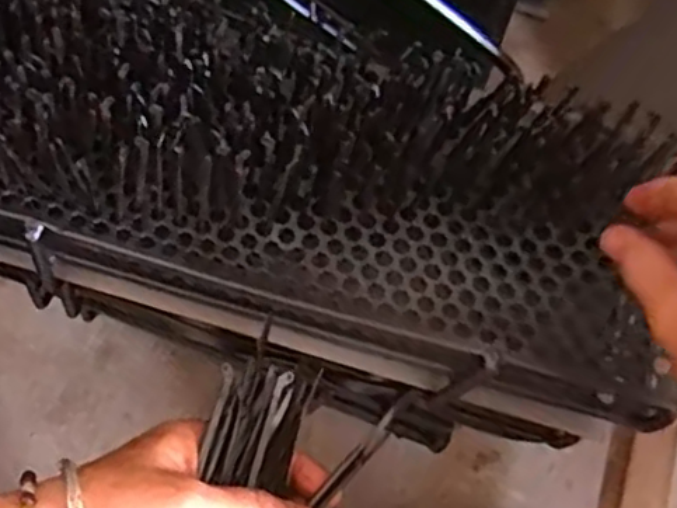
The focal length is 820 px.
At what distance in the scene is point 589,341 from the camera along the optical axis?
0.41 metres

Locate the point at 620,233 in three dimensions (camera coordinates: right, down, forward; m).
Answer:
(0.115, -0.008, 0.372)

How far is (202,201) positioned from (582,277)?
0.616 feet

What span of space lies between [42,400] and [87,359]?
0.197 ft

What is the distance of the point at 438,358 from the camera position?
411 mm

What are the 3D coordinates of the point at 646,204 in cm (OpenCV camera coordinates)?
(12.1, -2.0, 35.8)

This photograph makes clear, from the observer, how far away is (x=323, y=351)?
447 mm

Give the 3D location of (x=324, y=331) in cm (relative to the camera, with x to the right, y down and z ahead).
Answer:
(-0.9, 4.0, 42.9)

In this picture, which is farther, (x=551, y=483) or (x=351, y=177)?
(x=551, y=483)

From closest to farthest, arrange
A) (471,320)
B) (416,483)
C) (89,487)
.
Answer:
(89,487) < (471,320) < (416,483)

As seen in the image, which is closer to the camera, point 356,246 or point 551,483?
point 356,246

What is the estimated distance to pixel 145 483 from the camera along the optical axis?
0.32m

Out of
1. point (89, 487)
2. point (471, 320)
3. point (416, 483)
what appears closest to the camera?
point (89, 487)

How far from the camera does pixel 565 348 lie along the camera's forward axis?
1.303ft

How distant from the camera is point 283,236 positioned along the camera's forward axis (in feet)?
1.33

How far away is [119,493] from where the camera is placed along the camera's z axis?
312 millimetres

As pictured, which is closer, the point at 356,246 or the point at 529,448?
the point at 356,246

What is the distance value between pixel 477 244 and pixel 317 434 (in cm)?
41.3

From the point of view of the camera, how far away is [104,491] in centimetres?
31.1

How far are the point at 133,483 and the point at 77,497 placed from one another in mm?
23

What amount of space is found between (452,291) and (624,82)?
321mm

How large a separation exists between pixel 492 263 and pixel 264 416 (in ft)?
0.44

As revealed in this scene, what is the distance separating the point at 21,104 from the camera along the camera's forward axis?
1.186 ft
